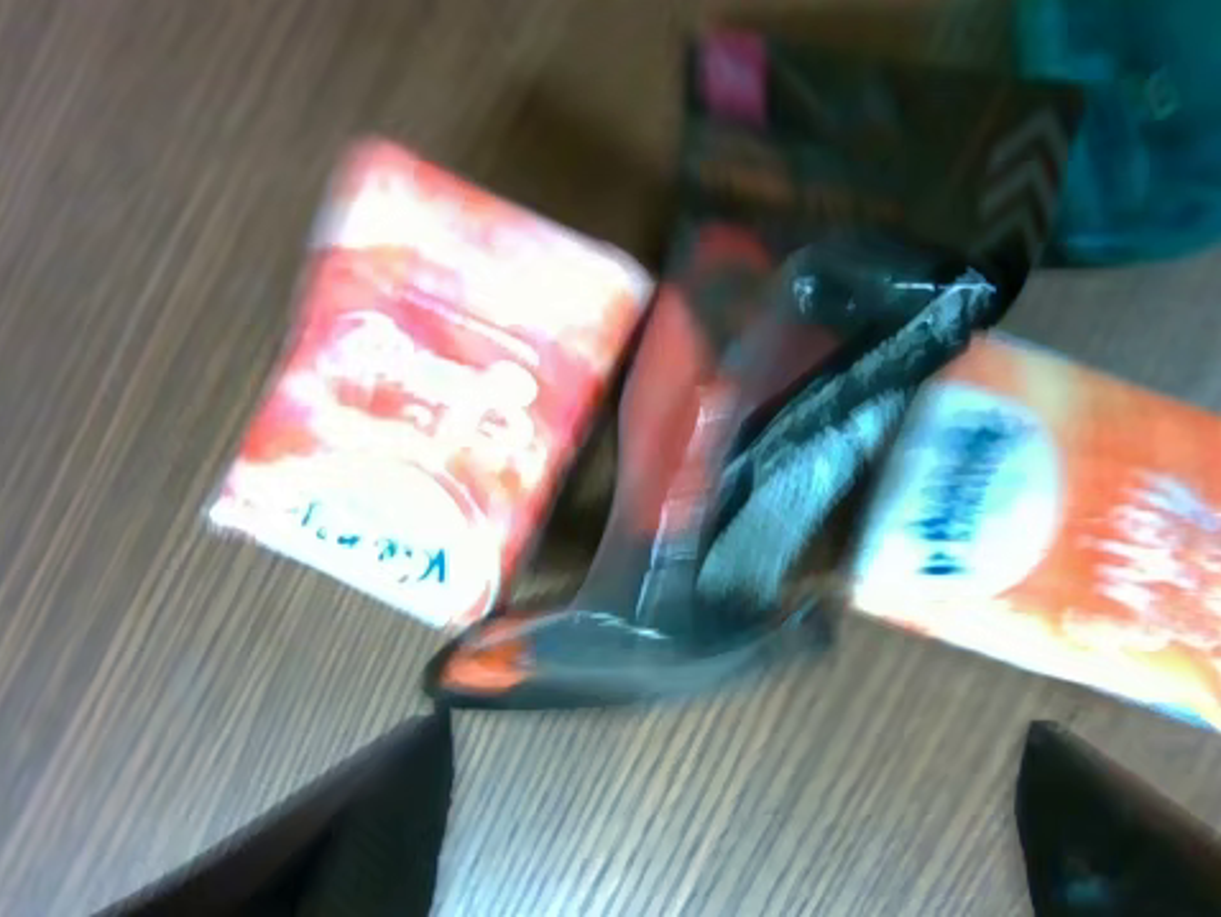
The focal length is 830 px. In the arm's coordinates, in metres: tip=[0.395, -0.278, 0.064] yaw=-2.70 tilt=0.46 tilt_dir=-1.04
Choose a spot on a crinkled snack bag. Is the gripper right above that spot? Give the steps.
Crinkled snack bag: at (471, 305)
Going straight down, the gripper lands at: (750, 639)
Error right in the picture ≈ -0.046 m
Error up in the picture ≈ 0.062 m
Picture right, in the arm's axes = (cos(yaw), sin(yaw)) = (cos(-2.70), sin(-2.70)) = (-0.904, -0.427)
Picture up, in the arm's axes = (-sin(yaw), cos(yaw)) = (0.427, -0.904)
Move = error right * picture right + error up * picture up = -0.046 * (-0.904, -0.427) + 0.062 * (0.427, -0.904) = (0.068, -0.036) m
Target = tip + move = (0.395, -0.278) + (0.068, -0.036) = (0.463, -0.314) m
Length of the move = sqrt(0.068^2 + (-0.036)^2) = 0.077 m
Lined up (within 0.02 m)? 0.077 >= 0.02, so no
